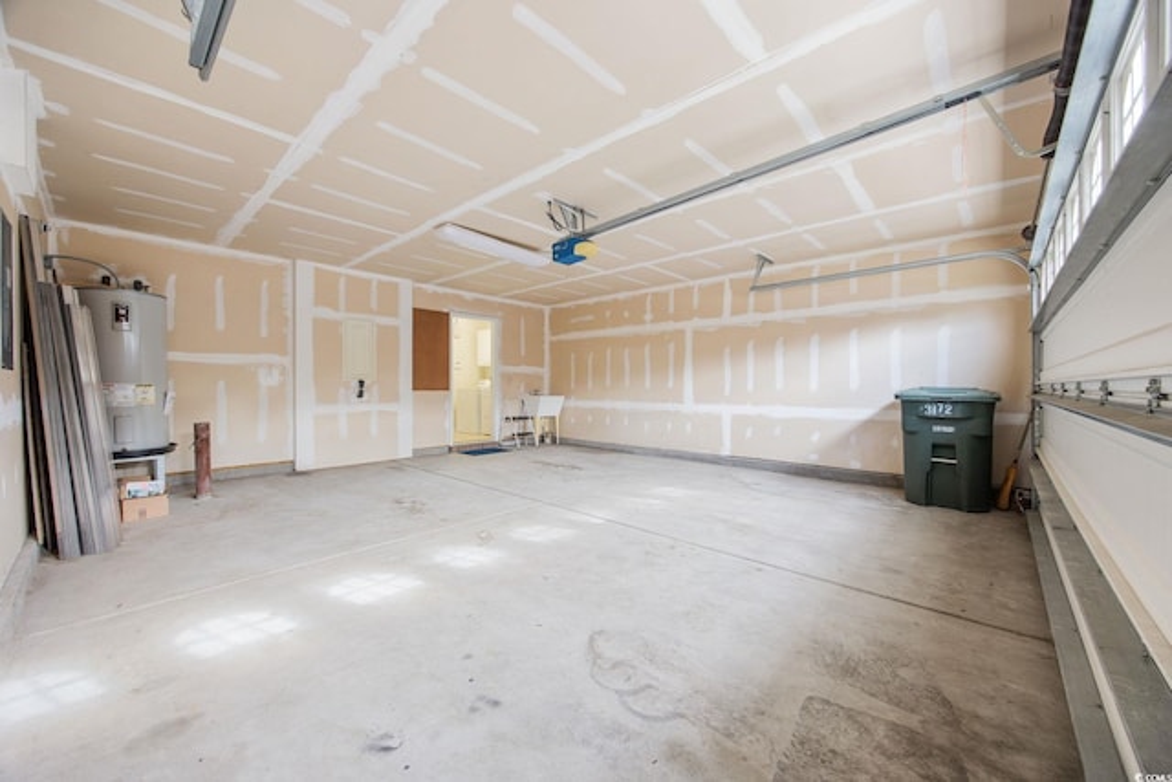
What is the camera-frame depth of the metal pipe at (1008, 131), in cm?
217.4
